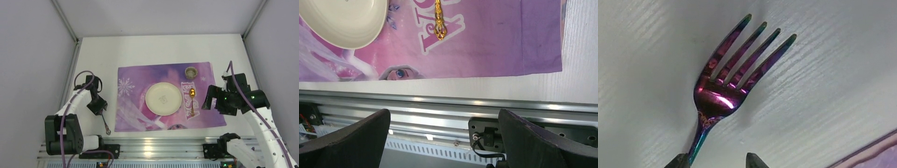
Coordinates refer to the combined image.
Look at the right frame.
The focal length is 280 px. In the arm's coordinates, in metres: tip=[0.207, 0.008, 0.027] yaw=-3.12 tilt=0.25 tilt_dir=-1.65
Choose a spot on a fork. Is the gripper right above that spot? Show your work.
Fork: at (725, 80)
Spot straight below the gripper: (716, 139)
Gap right in the picture ≈ 0.006 m
Gap up in the picture ≈ 0.039 m
Picture right, in the arm's axes = (cos(yaw), sin(yaw)) = (cos(-3.12), sin(-3.12)) = (-1.000, -0.022)
Picture up, in the arm's axes = (-sin(yaw), cos(yaw)) = (0.022, -1.000)
Move = gap right × picture right + gap up × picture up = 0.006 × (-1.000, -0.022) + 0.039 × (0.022, -1.000) = (-0.005, -0.039) m
Goal = tip + move = (0.207, 0.008) + (-0.005, -0.039) = (0.202, -0.031) m
Length of the move = √((-0.005)² + (-0.039)²) = 0.039 m
Lined up (within 0.02 m)? 0.039 ≥ 0.02, so no
